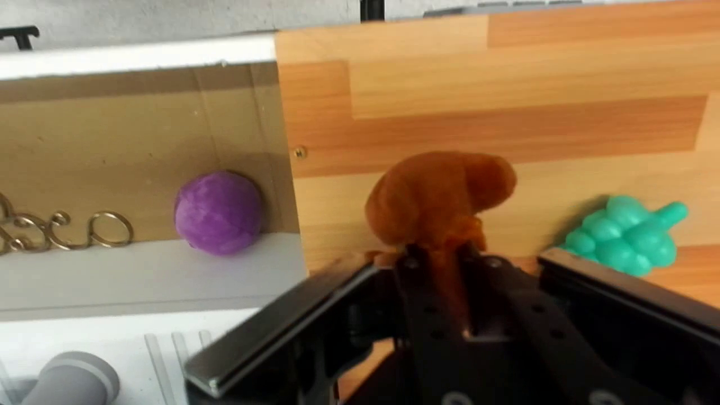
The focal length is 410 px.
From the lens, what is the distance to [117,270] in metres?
0.329

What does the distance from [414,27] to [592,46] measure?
90 millimetres

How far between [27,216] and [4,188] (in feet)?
0.090

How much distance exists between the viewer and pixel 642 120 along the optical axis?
223 millimetres

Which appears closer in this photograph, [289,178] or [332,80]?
[332,80]

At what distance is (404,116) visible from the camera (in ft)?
0.732

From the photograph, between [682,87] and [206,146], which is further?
[206,146]

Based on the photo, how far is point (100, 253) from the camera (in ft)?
1.167

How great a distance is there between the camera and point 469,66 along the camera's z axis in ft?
0.694

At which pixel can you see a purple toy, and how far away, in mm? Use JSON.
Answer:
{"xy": [219, 212], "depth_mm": 302}

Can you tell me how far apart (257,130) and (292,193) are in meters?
0.062

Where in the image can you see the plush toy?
[433,191]

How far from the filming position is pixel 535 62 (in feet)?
0.690

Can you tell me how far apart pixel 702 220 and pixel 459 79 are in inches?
6.88

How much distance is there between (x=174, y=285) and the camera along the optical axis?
1.000 ft

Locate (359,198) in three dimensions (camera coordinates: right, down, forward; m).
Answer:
(-0.002, -0.003, 0.244)

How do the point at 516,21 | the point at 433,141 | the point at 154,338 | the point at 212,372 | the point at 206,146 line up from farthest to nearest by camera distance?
the point at 206,146 > the point at 154,338 > the point at 433,141 > the point at 516,21 > the point at 212,372

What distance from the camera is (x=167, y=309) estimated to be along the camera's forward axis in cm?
27.9

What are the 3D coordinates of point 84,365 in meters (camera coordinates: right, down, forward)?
(-0.188, 0.109, 0.279)
